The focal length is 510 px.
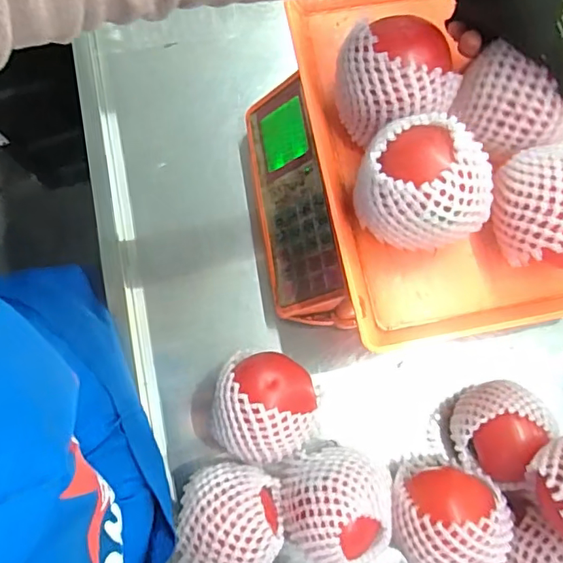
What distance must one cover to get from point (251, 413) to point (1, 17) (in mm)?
293

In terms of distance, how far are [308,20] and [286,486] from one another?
14.81 inches

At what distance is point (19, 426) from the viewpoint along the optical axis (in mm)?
223

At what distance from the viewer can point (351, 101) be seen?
0.354m

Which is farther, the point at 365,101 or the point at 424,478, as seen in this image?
the point at 424,478

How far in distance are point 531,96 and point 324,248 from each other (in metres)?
0.184

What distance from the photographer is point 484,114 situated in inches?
13.56

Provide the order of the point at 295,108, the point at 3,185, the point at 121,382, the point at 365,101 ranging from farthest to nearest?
the point at 3,185
the point at 295,108
the point at 121,382
the point at 365,101

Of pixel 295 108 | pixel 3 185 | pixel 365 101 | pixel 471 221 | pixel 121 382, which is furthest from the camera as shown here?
pixel 3 185

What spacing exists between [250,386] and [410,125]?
0.222m

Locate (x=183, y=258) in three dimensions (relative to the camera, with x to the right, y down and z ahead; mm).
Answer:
(-154, -37, 804)

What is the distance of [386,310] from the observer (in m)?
0.362

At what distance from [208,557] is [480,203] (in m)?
0.305

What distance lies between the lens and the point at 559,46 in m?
0.296

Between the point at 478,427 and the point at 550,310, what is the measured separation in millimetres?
109

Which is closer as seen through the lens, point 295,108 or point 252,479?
point 252,479

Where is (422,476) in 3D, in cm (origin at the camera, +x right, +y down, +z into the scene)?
(11.3, 15.5, 41.2)

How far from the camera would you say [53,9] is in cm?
20.1

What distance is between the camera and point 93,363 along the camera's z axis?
0.373 m

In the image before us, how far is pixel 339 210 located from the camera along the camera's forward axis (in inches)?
14.85

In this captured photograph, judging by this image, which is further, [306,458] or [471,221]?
[306,458]

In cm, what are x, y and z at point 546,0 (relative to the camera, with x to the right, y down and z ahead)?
(15.1, -16.1, 27.9)

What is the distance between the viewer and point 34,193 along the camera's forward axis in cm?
142.7
